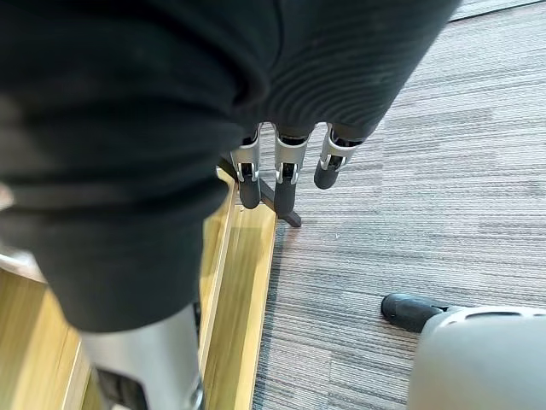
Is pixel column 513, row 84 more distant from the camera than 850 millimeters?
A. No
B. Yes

A

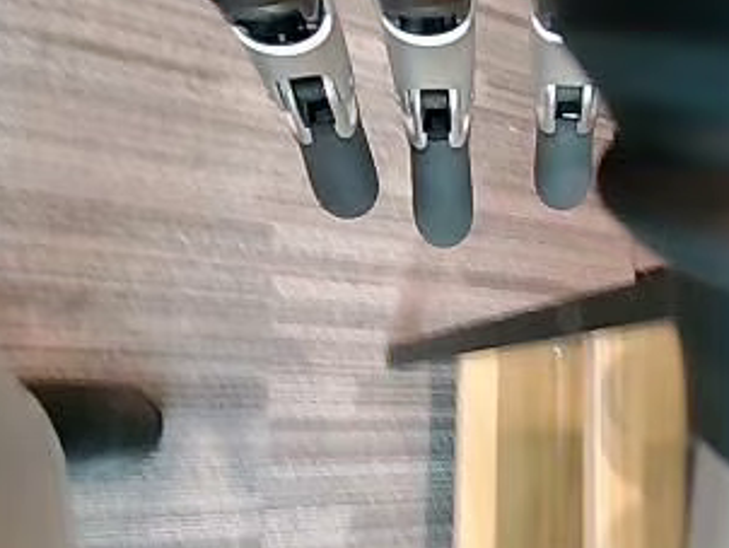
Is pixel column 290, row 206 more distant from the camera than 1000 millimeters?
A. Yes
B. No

B

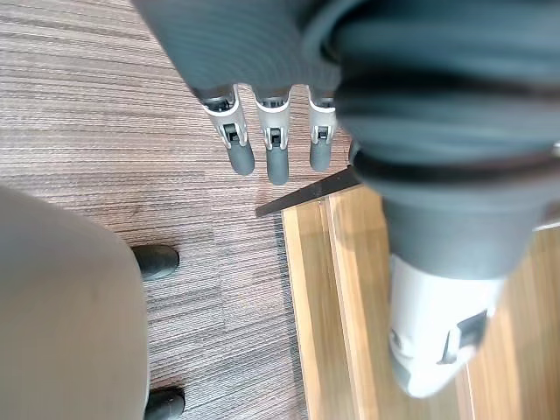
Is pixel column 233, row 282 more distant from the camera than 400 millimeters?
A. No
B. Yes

B

